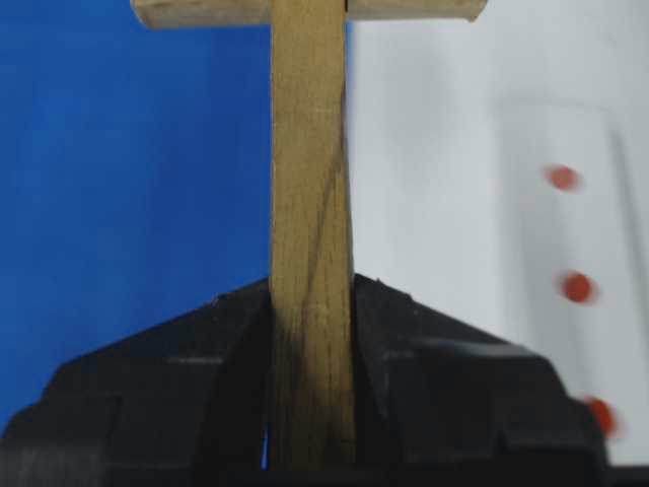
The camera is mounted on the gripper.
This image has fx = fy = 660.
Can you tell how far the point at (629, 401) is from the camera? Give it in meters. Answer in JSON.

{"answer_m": 0.282}

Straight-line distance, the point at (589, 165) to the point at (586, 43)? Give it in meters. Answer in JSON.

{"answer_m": 0.104}

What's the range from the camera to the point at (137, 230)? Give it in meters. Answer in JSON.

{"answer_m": 0.337}

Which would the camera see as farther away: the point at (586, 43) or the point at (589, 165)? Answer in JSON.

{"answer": "point at (586, 43)"}

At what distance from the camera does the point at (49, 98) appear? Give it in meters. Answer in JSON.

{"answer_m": 0.378}

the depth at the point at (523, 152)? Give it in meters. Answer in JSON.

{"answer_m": 0.352}

